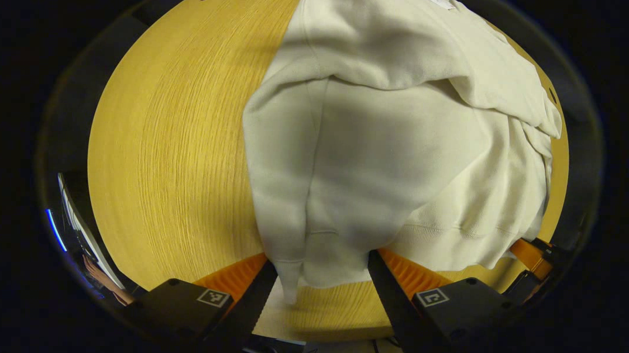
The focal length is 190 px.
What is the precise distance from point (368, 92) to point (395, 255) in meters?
0.142

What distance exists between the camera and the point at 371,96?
0.120 metres

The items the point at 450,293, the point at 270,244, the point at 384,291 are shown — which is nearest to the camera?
the point at 450,293

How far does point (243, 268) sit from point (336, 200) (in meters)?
0.089

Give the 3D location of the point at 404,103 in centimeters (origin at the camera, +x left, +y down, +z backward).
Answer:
(-6.6, -6.3, -11.8)

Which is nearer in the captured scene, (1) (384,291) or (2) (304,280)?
(1) (384,291)

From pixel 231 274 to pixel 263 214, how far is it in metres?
0.058

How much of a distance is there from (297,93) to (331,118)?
0.111 ft

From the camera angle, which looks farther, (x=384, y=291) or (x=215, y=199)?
(x=215, y=199)

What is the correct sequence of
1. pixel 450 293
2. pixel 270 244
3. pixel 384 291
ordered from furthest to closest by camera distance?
pixel 270 244, pixel 384 291, pixel 450 293

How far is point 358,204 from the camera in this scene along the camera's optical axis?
0.134 m

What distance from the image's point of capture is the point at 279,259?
136 millimetres

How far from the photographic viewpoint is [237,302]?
0.220 feet

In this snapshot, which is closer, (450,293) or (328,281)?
(450,293)

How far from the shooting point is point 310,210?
141 millimetres

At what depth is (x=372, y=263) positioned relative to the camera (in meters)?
0.134

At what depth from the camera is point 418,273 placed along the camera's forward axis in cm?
9.1

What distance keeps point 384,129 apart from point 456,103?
0.258 ft

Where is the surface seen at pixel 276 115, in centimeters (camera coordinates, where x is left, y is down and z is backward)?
(2.9, -5.1, -13.0)

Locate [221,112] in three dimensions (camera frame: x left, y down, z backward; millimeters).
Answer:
(82, -63, -141)

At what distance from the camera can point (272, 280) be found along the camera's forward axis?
13.0 cm

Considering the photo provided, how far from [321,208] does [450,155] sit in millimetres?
114

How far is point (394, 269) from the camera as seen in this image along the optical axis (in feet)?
0.336
